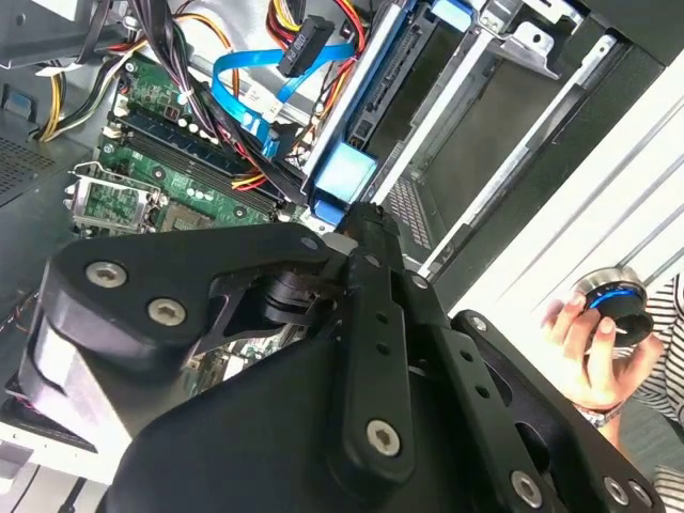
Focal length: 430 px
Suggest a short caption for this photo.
Robot gripper over an open computer
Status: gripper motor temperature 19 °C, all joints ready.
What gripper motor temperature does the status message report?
The reported gripper motor temperature is 19 °C.
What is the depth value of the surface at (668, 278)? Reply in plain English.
Approximately 42.7 cm.
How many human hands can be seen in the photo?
There is one human hand in view.
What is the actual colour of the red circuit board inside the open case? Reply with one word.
Green
